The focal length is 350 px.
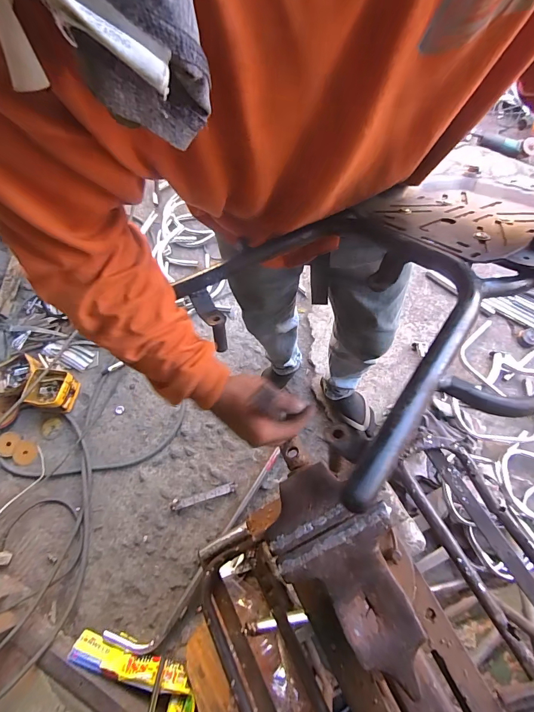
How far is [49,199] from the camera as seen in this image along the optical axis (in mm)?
253

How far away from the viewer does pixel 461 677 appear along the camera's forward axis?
1.522ft

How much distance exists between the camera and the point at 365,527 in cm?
39.8

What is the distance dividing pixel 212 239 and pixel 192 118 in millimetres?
1194

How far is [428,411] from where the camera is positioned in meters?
1.048

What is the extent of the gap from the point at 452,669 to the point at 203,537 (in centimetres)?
68.9

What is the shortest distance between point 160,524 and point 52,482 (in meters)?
0.346

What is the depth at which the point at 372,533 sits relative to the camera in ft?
1.304

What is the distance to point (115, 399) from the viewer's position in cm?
114.3

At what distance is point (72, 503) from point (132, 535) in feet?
0.673

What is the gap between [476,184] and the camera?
19.71 inches

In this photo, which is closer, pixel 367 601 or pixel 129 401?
pixel 367 601

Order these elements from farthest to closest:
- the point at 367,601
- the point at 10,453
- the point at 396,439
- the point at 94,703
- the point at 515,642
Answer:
the point at 10,453, the point at 94,703, the point at 515,642, the point at 367,601, the point at 396,439

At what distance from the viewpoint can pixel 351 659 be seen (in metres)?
0.487

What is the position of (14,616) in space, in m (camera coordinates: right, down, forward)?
(-0.604, 0.621, 0.838)

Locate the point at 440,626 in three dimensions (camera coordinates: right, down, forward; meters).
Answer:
(0.241, 0.377, 0.488)

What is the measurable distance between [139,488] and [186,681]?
0.473m

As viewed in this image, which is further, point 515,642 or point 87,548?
point 87,548

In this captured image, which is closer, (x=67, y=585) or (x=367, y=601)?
(x=367, y=601)

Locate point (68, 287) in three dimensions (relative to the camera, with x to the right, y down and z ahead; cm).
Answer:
(-19.1, -6.6, 33.6)

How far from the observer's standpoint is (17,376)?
1.135 m

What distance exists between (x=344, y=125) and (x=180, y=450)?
1.018m

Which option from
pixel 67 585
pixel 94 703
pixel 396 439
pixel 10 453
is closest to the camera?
pixel 396 439
